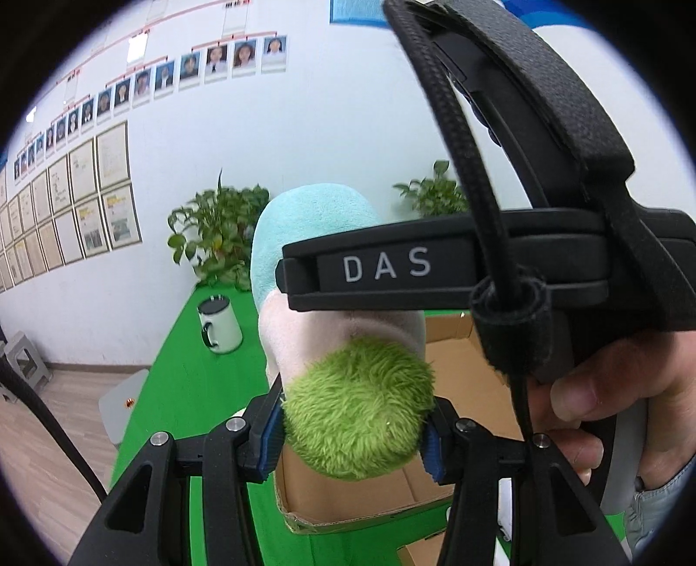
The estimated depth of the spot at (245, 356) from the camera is 52.9 centimeters.
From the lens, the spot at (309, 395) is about 8.6 centimeters away.
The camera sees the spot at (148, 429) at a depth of 33.2 centimeters.
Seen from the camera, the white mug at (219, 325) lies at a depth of 50.9 centimeters.
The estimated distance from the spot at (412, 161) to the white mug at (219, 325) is 110.8 centimeters.
